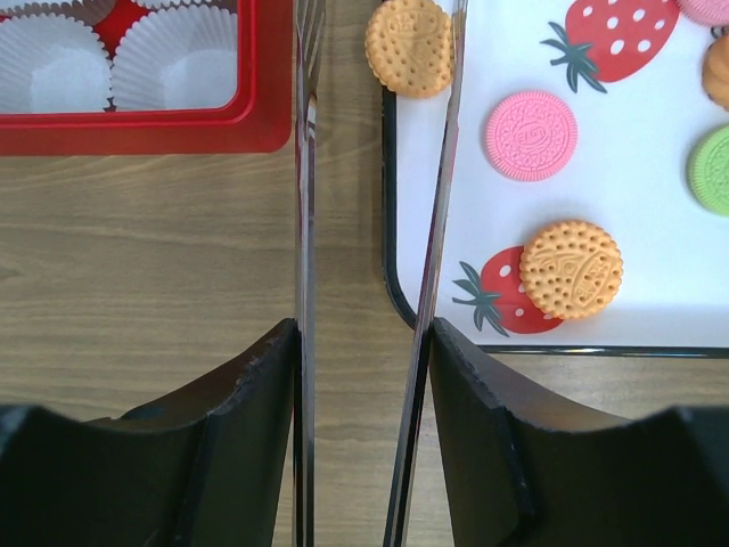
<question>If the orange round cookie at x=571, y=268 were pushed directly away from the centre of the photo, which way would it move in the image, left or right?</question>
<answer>Right</answer>
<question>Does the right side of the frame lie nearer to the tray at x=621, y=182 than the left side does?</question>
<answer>Yes</answer>
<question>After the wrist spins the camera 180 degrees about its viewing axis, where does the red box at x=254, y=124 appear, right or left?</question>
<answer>Right</answer>
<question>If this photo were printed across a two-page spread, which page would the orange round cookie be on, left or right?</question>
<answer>Right</answer>
